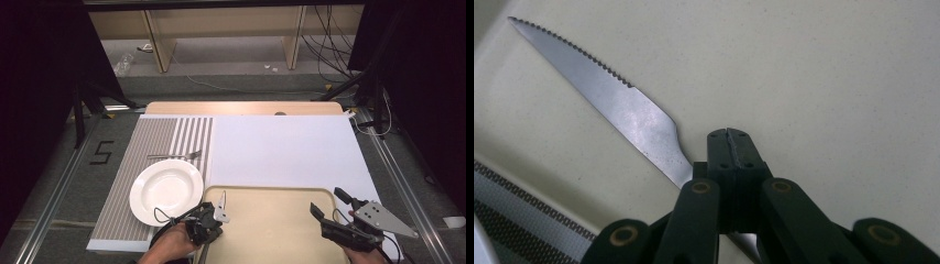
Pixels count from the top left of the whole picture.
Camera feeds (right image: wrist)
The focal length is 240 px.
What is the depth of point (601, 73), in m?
0.119
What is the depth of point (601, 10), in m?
0.123
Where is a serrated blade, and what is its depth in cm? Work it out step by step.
Pixel: (611, 99)
Endpoints: (593, 105), (619, 77)
Apparent size = sqrt((619 - 593)^2 + (105 - 77)^2) = 38 px
Physical size: about 1.9 cm
Distance from the camera = focal length * physical size / apparent size = 240 * 1.9 / 38 = 12.0 cm
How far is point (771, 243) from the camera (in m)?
0.067
